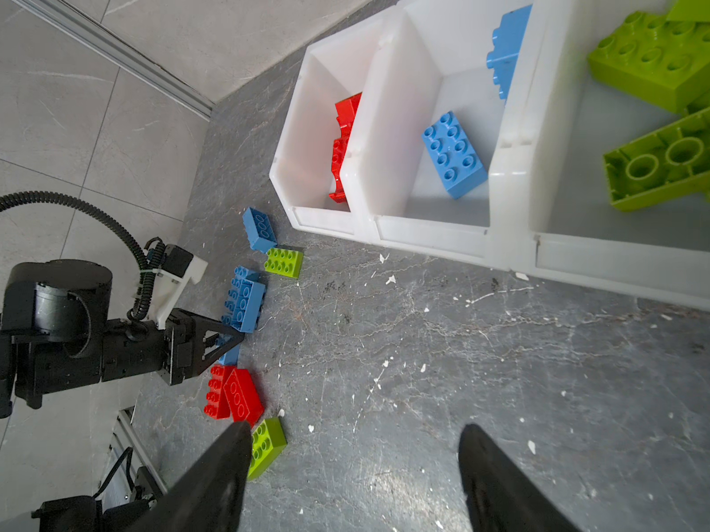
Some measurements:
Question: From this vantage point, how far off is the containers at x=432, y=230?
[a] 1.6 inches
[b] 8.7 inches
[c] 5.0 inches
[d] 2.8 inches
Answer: [b] 8.7 inches

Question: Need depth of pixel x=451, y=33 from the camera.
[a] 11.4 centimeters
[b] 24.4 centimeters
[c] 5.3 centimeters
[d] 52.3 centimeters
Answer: [b] 24.4 centimeters

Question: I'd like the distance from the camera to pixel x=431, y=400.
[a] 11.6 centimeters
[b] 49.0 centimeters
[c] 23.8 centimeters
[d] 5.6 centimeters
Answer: [c] 23.8 centimeters

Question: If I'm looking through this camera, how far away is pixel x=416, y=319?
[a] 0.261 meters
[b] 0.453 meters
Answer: [a] 0.261 meters

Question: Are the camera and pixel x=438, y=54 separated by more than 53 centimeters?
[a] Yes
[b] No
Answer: [b] No

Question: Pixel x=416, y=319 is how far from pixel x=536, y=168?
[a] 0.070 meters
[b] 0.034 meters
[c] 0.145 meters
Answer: [c] 0.145 meters

